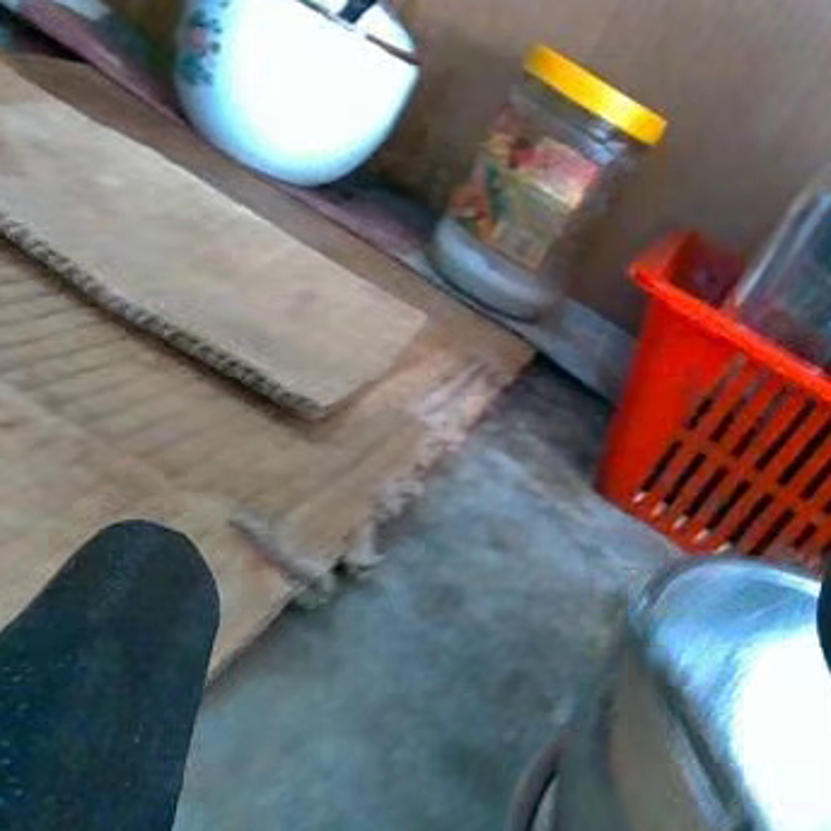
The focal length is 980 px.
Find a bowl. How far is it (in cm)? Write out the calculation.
Location: (298, 93)
Edge pixels: (178, 55), (417, 67)
Size in pixels = sqrt((417 - 178)**2 + (67 - 55)**2) = 239 px
Real size ~ 11.7 cm
Distance from the camera = focal length * real size / size in pixels = 980 * 11.7 / 239 = 48.0 cm
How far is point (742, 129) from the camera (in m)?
0.52
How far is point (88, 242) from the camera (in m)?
0.30
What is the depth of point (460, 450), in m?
0.34
